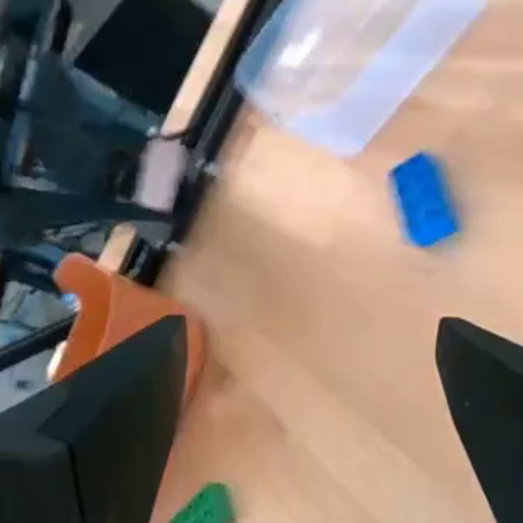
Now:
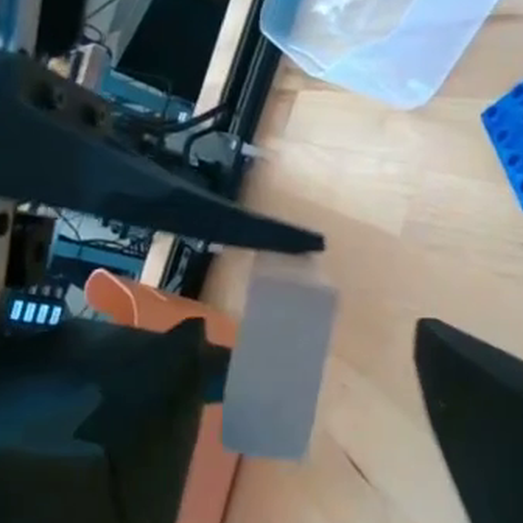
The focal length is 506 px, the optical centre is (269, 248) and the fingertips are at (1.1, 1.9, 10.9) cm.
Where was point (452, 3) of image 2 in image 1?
[379, 87]
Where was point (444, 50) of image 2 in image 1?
[370, 120]
